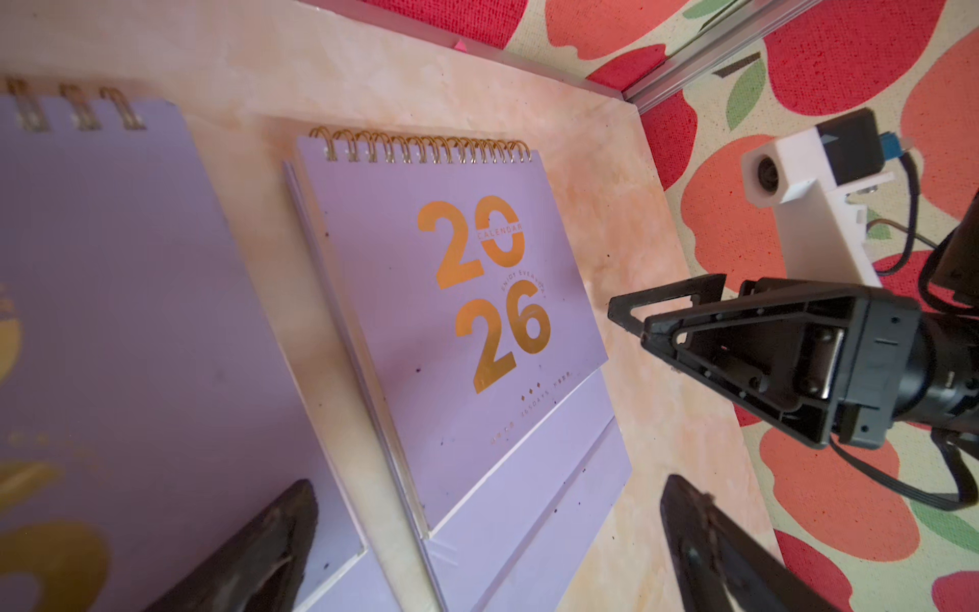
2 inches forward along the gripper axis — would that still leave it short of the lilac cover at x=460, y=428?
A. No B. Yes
A
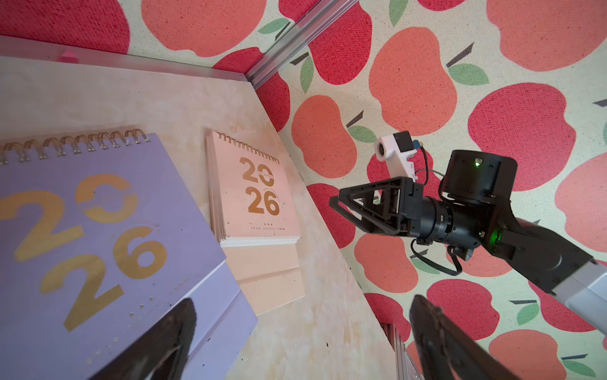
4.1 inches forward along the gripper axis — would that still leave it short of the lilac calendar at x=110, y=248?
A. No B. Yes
A
